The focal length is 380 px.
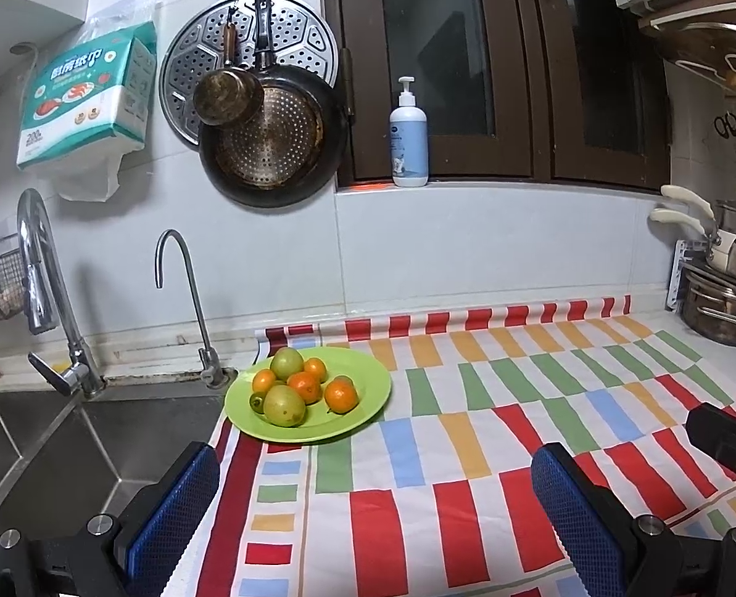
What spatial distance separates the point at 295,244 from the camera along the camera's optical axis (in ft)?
1.996

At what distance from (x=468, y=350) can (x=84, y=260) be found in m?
0.721

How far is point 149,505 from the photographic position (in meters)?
0.070

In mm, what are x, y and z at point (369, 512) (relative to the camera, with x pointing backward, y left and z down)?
(-304, 0, 193)

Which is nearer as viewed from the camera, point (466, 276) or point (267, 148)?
point (267, 148)

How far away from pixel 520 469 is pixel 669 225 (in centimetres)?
68.1

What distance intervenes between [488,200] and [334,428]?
1.448 feet

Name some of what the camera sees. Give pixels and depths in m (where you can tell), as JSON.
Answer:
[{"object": "slim tap", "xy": [211, 363], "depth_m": 0.554}, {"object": "sink", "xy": [41, 455]}, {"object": "green plate", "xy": [361, 409], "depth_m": 0.435}]

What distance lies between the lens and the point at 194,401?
1.749ft

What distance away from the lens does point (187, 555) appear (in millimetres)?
253

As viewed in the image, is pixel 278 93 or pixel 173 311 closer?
pixel 278 93

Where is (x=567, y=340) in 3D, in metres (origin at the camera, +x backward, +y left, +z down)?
(-0.588, -0.343, 0.066)

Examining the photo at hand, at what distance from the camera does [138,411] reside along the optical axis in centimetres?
51.2

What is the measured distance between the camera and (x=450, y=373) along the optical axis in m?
0.523

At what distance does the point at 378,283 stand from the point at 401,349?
0.119 m

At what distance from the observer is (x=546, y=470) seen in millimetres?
94

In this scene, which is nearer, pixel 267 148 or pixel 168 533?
pixel 168 533

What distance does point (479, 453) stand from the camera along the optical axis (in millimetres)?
363
